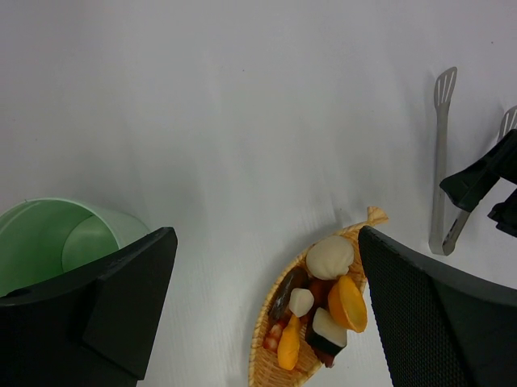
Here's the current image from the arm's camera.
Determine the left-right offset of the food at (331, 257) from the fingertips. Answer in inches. 3 inches to the right to line up with the food at (331, 257).
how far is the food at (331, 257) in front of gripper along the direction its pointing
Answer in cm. About 9 centimeters along the axis.
